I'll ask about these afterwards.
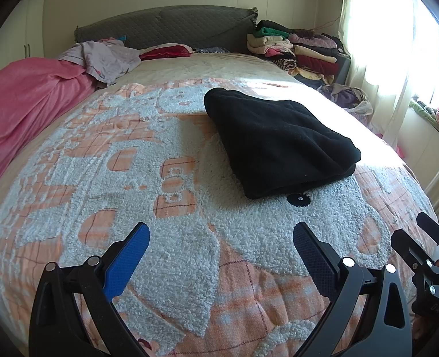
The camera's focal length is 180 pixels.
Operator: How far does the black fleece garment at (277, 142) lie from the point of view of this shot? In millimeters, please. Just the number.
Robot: 191
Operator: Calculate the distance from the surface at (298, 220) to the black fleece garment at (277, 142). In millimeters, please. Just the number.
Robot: 90
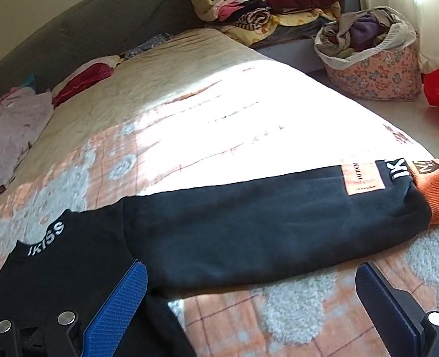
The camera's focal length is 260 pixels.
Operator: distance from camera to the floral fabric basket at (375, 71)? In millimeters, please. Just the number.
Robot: 1025
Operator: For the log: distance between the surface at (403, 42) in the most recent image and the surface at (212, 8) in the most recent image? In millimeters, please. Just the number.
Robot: 1084
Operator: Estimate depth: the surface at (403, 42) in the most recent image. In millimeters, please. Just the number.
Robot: 880
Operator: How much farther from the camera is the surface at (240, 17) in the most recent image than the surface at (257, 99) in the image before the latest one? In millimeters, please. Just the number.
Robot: 990
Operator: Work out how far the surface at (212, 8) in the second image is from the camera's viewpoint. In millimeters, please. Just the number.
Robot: 1322
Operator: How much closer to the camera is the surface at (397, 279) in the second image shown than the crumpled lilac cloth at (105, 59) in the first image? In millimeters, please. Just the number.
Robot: 463
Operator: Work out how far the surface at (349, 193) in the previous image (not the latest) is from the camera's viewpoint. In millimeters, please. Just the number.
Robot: 208
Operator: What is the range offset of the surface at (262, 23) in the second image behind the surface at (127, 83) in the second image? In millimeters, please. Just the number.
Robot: 335
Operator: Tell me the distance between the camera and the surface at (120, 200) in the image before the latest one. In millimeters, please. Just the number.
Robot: 185
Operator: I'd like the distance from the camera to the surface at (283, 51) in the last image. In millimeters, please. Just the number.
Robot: 1347
